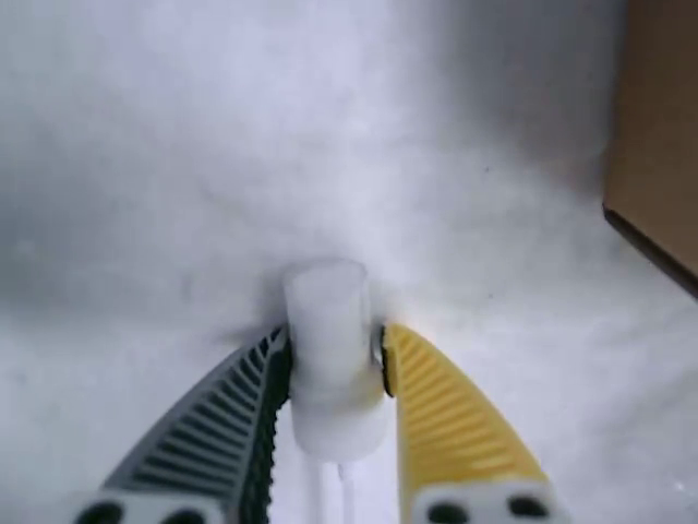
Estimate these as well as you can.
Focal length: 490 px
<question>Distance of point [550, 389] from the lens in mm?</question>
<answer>The depth is 138 mm.</answer>
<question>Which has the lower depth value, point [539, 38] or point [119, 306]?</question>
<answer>Point [539, 38].</answer>
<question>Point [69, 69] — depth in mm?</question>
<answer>Roughly 97 mm from the viewpoint.</answer>
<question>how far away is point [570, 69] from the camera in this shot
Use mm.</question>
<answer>Around 101 mm.</answer>
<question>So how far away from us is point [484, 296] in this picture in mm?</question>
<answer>Roughly 124 mm.</answer>
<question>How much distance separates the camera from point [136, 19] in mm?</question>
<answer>The camera is 94 mm from point [136, 19].</answer>
